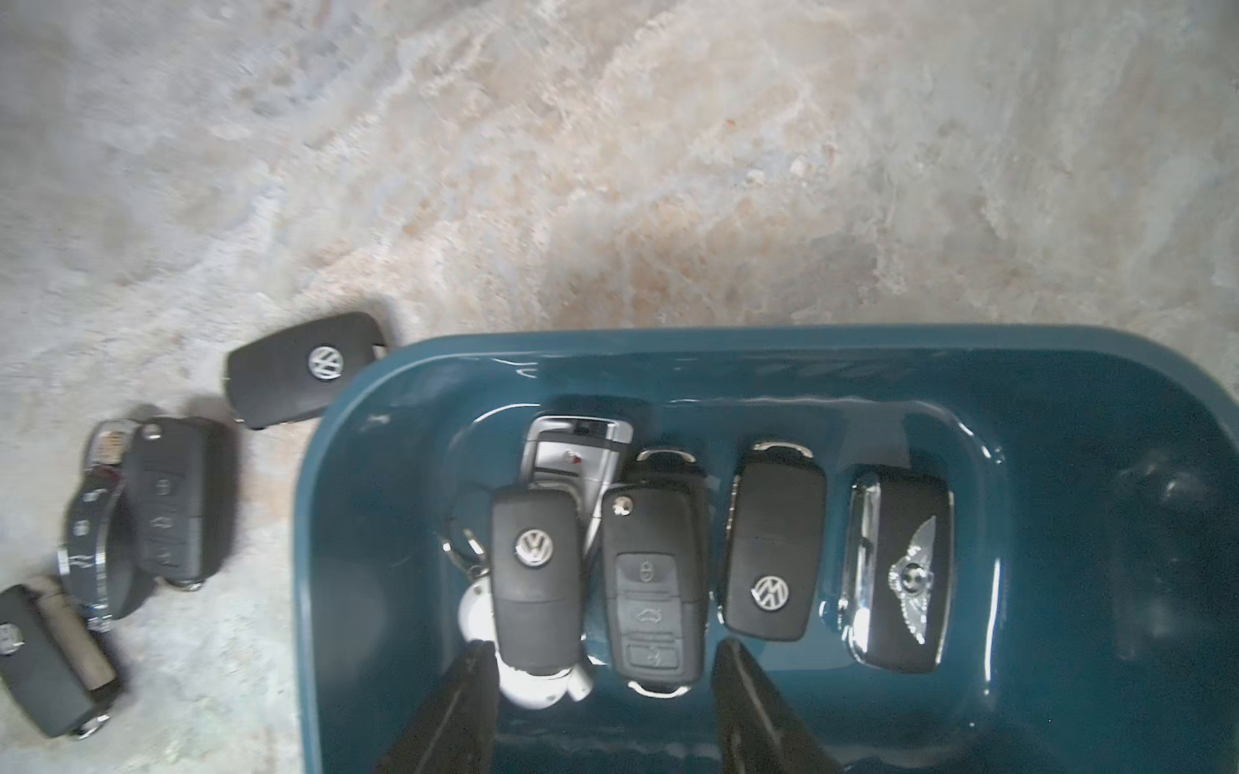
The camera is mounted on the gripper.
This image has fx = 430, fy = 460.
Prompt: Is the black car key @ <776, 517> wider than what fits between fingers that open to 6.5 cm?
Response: No.

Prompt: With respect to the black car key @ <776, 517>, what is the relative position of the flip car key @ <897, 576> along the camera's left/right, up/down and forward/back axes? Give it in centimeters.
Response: Right: 4.1 cm, then down: 1.8 cm, then back: 0.5 cm.

